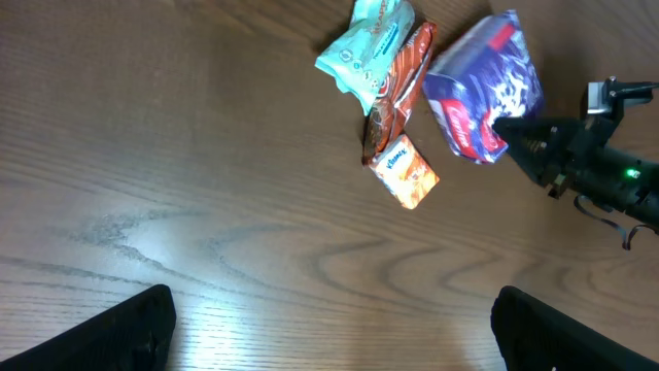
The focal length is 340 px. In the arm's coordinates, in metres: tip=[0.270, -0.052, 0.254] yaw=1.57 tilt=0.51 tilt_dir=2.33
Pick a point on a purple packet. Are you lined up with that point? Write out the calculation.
Purple packet: at (481, 83)
Going straight down, the gripper lands at: (231, 191)
Gap right in the picture ≈ 0.254 m
Gap up in the picture ≈ 0.117 m
Picture right, in the arm's axes = (cos(yaw), sin(yaw)) = (cos(1.57), sin(1.57)) = (0.001, 1.000)
Picture up, in the arm's axes = (-sin(yaw), cos(yaw)) = (-1.000, 0.001)
Move = gap right × picture right + gap up × picture up = 0.254 × (0.001, 1.000) + 0.117 × (-1.000, 0.001) = (-0.117, 0.254) m
Goal = tip + move = (0.270, -0.052) + (-0.117, 0.254) = (0.153, 0.202) m
Length of the move = √((-0.117)² + 0.254²) = 0.280 m
Lined up (within 0.02 m)? 0.280 ≥ 0.02, so no
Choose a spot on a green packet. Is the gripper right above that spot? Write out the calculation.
Green packet: at (357, 57)
Going straight down, the gripper lands at: (231, 191)
Gap right in the picture ≈ 0.119 m
Gap up in the picture ≈ 0.136 m
Picture right, in the arm's axes = (cos(yaw), sin(yaw)) = (cos(1.57), sin(1.57)) = (0.001, 1.000)
Picture up, in the arm's axes = (-sin(yaw), cos(yaw)) = (-1.000, 0.001)
Move = gap right × picture right + gap up × picture up = 0.119 × (0.001, 1.000) + 0.136 × (-1.000, 0.001) = (-0.136, 0.119) m
Goal = tip + move = (0.270, -0.052) + (-0.136, 0.119) = (0.134, 0.067) m
Length of the move = √((-0.136)² + 0.119²) = 0.181 m
Lined up (within 0.02 m)? 0.181 ≥ 0.02, so no
